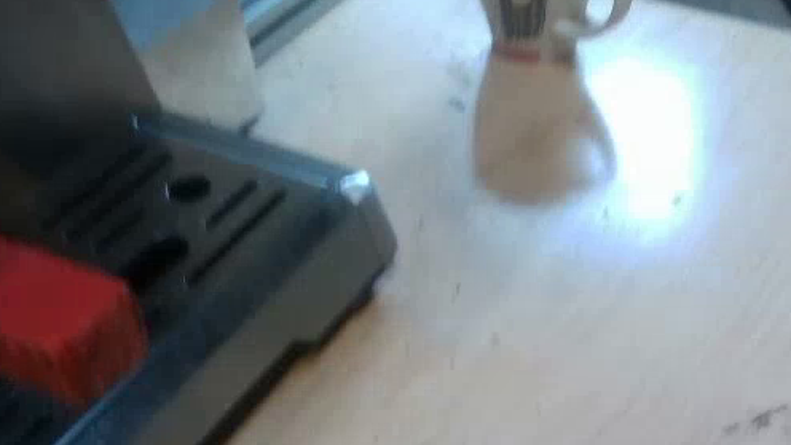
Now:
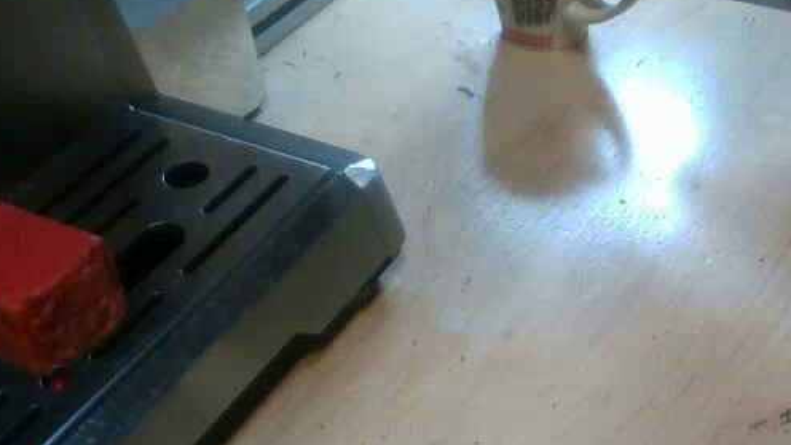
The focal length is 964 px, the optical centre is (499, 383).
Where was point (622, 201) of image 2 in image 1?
[607, 213]
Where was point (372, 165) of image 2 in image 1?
[366, 178]
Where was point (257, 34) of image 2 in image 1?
[255, 45]
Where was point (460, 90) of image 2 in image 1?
[451, 102]
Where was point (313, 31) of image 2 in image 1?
[309, 43]
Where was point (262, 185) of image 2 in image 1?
[260, 200]
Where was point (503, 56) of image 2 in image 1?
[492, 70]
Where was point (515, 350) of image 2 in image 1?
[502, 355]
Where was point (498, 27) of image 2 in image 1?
[488, 41]
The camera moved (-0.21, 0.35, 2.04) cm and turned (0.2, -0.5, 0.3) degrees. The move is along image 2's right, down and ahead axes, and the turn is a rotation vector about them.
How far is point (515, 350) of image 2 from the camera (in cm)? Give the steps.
Same point in image 1: (502, 355)
Lens distortion: small
Corrected for the turn = (502, 355) rotated by (-0.2, 0.5, -0.3) degrees = (510, 358)
Shift in y = 358 - 350 = 8 px, too small to triangulate
Depth ≈ 40.2 cm
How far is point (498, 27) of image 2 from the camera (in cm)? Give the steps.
Same point in image 1: (488, 41)
Lens distortion: small
Corrected for the turn = (488, 41) rotated by (-0.2, 0.5, -0.3) degrees = (495, 45)
Shift in y = 45 - 27 = 18 px
Pixels from centre = 45 - 383 = -338 px
Depth = (focal length × move down - pixels from centre × move ahead) / shift = (964 × 0.35 - (-338) × 2.04) / 18 = (337.4 - (-689.52)) / 18 = 1026.92 / 18 = 57.1 cm
